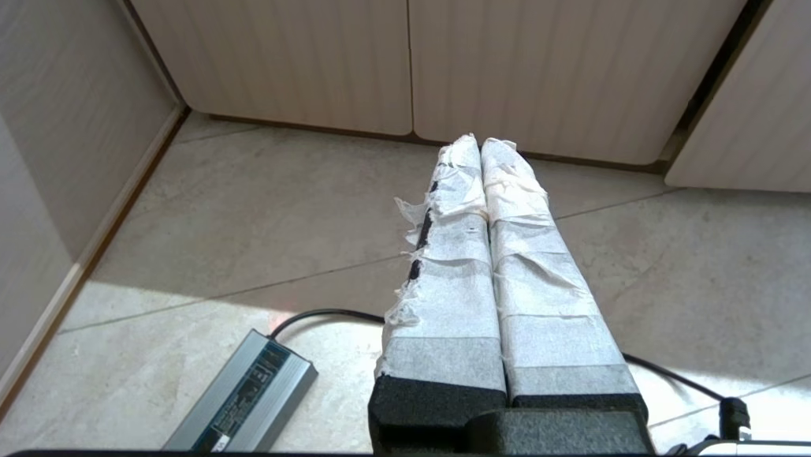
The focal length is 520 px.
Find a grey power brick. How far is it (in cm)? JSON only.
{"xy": [242, 402], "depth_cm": 66.7}
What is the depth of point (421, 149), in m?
0.994
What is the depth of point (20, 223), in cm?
71.4
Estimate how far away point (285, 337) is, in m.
0.773
